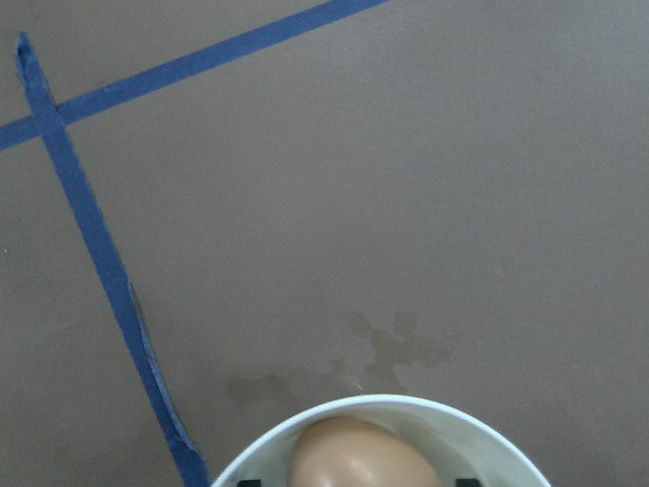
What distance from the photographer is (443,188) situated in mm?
203

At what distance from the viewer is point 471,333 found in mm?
192

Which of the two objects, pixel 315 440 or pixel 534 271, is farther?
pixel 534 271

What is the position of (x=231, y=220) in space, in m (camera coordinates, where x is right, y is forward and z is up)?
(-0.038, 0.193, 0.010)

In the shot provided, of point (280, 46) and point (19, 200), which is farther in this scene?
point (280, 46)

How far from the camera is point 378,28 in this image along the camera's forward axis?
0.215 metres

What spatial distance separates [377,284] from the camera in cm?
19.3

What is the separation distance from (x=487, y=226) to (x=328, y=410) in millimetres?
103

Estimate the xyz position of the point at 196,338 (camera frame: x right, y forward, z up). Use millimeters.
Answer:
(-50, 183, -36)

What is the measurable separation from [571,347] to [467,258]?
0.183 feet

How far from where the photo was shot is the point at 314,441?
15.0cm

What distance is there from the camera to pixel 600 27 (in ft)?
0.739

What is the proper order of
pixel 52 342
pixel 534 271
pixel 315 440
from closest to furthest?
pixel 315 440 → pixel 52 342 → pixel 534 271

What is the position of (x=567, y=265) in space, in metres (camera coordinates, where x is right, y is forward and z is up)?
(0.103, 0.201, -0.008)

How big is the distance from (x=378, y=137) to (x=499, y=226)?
0.064 m

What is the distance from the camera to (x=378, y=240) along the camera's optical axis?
196 mm

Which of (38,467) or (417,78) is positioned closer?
(38,467)

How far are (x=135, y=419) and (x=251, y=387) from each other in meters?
0.044

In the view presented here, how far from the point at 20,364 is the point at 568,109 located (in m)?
0.253

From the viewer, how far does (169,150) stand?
196 mm

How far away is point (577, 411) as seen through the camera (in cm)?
18.9

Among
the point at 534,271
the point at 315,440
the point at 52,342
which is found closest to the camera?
the point at 315,440

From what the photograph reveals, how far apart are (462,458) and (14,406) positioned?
165 mm
